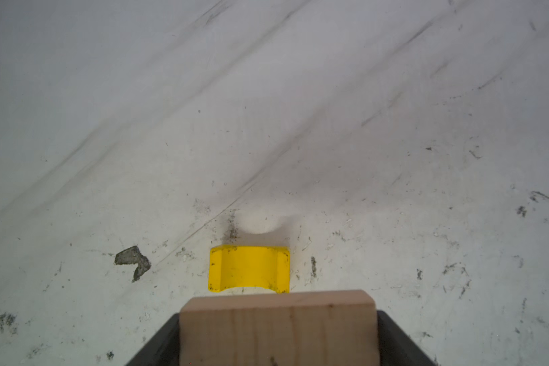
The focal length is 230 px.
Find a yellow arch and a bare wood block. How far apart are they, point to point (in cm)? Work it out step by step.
Yellow arch: at (249, 268), depth ≈ 17.5 cm
Bare wood block: at (277, 341), depth ≈ 8.4 cm
Gap across the image ≈ 2.2 cm
Depth gap = 17.5 − 8.4 = 9.1 cm
Total distance = √(gap across the image² + depth gap²) = √(2.2² + 9.1²) = 9.4 cm
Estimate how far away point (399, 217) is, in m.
0.187
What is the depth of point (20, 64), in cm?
22.2
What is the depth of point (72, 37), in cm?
22.2
